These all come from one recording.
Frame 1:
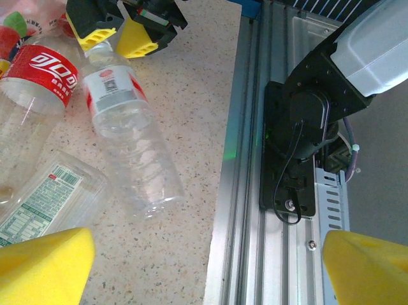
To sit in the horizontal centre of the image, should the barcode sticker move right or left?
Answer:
right
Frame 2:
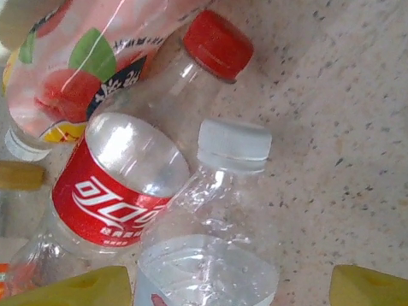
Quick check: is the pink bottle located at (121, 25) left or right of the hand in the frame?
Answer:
left
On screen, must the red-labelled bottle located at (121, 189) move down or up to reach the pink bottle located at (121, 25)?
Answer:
up
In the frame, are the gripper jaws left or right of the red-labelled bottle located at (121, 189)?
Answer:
right
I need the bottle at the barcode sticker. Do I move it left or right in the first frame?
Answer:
left
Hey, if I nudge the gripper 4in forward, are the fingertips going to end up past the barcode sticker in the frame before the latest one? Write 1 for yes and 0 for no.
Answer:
1
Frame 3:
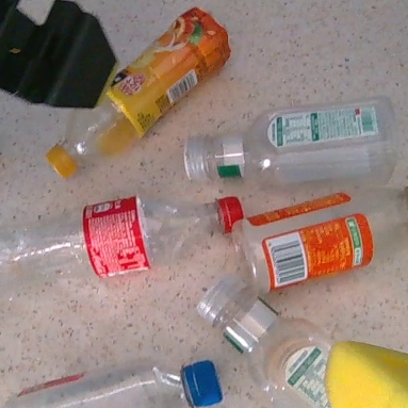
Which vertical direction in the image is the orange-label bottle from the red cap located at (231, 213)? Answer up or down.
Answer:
up
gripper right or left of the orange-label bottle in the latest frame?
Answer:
left
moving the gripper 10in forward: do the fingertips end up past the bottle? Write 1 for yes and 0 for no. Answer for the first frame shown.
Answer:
1
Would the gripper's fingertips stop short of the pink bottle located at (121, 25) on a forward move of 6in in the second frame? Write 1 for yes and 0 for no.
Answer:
0
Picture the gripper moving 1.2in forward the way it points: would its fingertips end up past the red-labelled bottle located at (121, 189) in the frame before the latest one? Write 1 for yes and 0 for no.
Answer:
0
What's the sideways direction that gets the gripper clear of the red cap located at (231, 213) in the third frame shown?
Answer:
left
